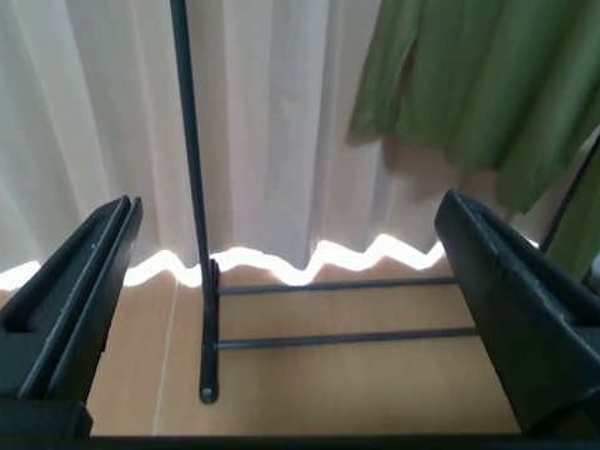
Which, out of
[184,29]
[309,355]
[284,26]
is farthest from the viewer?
[309,355]

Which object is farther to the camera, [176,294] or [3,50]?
[176,294]

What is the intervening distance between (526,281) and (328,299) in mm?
940

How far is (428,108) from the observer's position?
0.773 m

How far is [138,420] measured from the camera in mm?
781

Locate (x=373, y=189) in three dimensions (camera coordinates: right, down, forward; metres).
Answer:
(0.170, -0.085, 0.986)

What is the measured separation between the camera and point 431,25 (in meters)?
0.696

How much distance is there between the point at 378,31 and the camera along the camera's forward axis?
74.5 cm

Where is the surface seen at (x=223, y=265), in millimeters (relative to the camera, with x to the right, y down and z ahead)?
(-212, 110, 1115)

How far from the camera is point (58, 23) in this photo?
25.97 inches

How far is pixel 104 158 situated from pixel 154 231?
10.47 inches

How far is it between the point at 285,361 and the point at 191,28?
703 mm

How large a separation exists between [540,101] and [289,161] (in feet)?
1.484

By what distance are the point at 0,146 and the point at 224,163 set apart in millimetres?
474

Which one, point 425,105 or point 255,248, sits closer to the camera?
point 425,105

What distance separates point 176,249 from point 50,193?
33.3 cm

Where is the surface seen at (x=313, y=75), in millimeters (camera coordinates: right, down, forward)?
(23, -273, 747)

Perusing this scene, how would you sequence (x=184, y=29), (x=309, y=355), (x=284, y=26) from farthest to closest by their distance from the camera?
(x=309, y=355) → (x=284, y=26) → (x=184, y=29)

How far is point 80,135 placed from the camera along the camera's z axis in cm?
81.5

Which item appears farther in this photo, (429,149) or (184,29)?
(429,149)

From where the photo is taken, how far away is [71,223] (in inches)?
38.62

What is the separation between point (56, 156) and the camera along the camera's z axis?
0.865 metres

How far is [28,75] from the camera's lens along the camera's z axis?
2.444 ft
